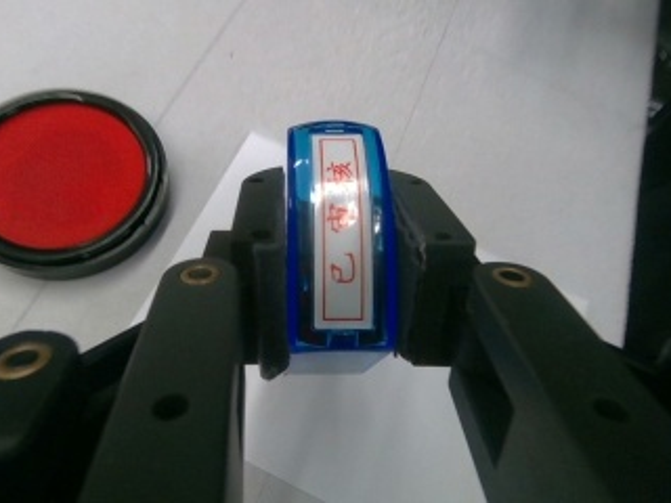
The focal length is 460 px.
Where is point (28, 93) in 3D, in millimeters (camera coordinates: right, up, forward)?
(-119, 61, 166)

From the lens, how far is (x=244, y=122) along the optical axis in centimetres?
18.2

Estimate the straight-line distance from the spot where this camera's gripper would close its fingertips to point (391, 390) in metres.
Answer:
0.074

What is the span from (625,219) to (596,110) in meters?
0.058

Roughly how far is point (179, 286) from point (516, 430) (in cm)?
5.4

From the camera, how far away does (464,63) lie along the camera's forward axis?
22.1 cm

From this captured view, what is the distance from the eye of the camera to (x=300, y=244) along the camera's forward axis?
0.309 feet

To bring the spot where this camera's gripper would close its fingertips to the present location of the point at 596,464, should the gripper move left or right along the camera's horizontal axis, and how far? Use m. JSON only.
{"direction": "right", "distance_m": 0.030}

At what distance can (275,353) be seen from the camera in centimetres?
9.3

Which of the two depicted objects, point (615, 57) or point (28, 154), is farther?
point (615, 57)

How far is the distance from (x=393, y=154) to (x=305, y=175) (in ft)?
0.338

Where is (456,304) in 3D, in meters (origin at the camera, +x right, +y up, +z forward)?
(0.023, -0.010, 0.089)

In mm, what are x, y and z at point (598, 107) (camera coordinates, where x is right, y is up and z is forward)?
(126, 69, 229)

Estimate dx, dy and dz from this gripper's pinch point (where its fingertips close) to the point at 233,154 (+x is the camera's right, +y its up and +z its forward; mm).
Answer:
(-36, 34, 68)

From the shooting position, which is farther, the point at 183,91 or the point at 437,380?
the point at 183,91

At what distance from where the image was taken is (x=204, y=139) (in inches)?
6.89

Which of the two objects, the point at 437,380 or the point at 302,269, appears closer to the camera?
the point at 302,269

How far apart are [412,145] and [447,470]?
0.409ft

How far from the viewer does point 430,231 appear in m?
0.088

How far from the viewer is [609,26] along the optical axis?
254mm

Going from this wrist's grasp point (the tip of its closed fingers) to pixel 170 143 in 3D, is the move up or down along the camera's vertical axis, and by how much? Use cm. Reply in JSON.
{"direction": "up", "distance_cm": 3.7}

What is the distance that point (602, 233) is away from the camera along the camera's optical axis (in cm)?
20.1

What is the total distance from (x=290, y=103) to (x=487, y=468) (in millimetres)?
157

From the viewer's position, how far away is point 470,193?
0.193 metres

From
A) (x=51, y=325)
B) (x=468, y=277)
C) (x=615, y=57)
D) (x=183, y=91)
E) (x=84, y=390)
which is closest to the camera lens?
(x=84, y=390)

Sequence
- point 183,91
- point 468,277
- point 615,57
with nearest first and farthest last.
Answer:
1. point 468,277
2. point 183,91
3. point 615,57

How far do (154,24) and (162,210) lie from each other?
0.093 meters
